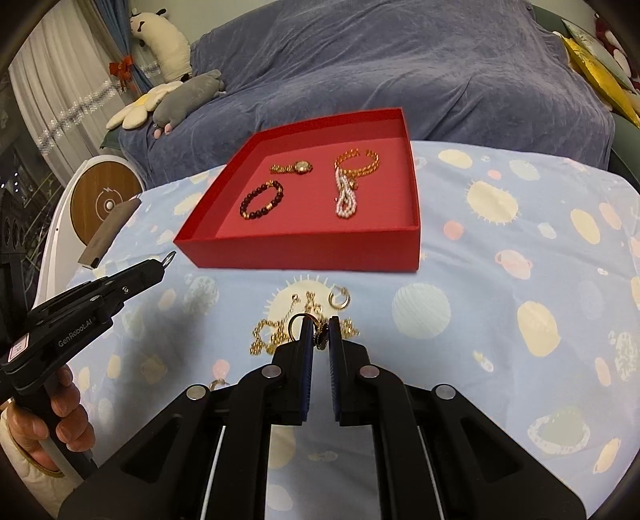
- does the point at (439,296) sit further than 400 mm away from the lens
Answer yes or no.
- No
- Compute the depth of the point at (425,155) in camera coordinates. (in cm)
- Roughly 28.4 cm
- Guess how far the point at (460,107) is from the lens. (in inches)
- Roughly 21.0 in
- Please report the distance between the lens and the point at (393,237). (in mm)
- Roughly 161 mm
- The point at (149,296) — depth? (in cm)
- Roughly 26.4 cm
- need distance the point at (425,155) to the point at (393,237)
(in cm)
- Roughly 19.6 cm
